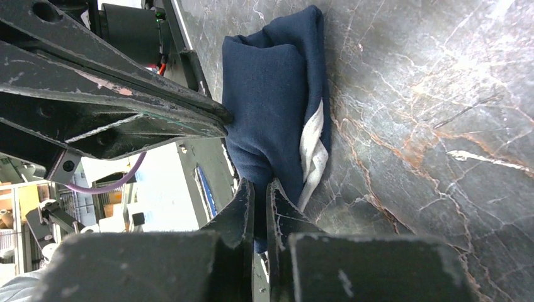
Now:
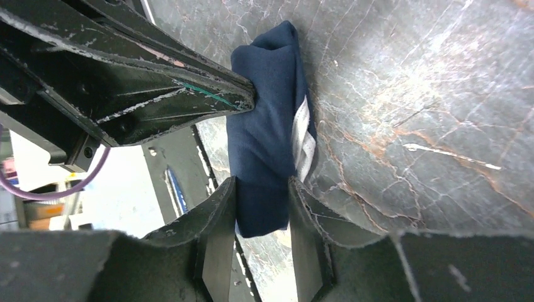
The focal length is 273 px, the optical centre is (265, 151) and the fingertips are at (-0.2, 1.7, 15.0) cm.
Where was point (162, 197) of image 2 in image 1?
[194, 195]
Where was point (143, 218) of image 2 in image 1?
[180, 212]
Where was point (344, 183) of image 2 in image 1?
[372, 195]
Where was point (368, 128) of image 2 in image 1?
[400, 129]
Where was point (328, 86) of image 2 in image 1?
[351, 76]
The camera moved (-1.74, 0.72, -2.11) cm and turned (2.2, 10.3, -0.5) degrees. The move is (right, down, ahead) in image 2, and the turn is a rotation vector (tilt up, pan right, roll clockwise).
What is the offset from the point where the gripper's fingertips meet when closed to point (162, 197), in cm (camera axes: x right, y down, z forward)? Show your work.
Same point in image 1: (194, 195)
Lens distortion: small
Corrected for the turn = (194, 195) rotated by (-2.2, -10.3, 0.5) degrees = (137, 208)
Parallax in x = 137 - 162 = -25 px
Pixels from centre = 137 - 265 = -128 px
Depth = (focal length · move right - pixels from centre · move ahead) / parallax = (273 · (-1.74) - (-128) · (-2.11)) / (-25) = (-475.02 - 270.08) / (-25) = -745.1 / (-25) = 29.8 cm
Right of the camera = (x - centre x) · depth / focal length = (162 - 265) · 29.8 / 273 = -11.2 cm
Down from the camera = (y - centre y) · depth / focal length = (197 - 151) · 29.8 / 273 = 5.0 cm
Offset = (right, down, depth) - fingertips = (-11.2, 5.0, 29.8) - (-0.2, 1.7, 15.0) = (-11.0, 3.3, 14.8) cm
Between the fingers? no
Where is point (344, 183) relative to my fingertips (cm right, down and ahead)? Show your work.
Same point in image 1: (372, 195)
Lens distortion: small
Corrected for the turn = (372, 195) rotated by (-2.2, -10.3, 0.5) degrees = (319, 204)
Parallax in x = 319 - 344 = -25 px
Pixels from centre = 319 - 265 = 54 px
Depth = (focal length · move right - pixels from centre · move ahead) / parallax = (273 · (-1.74) - 54 · (-2.11)) / (-25) = (-475.02 - (-113.94)) / (-25) = -361.08 / (-25) = 14.4 cm
Right of the camera = (x - centre x) · depth / focal length = (344 - 265) · 14.4 / 273 = 4.2 cm
Down from the camera = (y - centre y) · depth / focal length = (183 - 151) · 14.4 / 273 = 1.7 cm
Offset = (right, down, depth) - fingertips = (4.2, 1.7, 14.4) - (-0.2, 1.7, 15.0) = (4.4, 0.0, -0.6) cm
Between the fingers? maybe
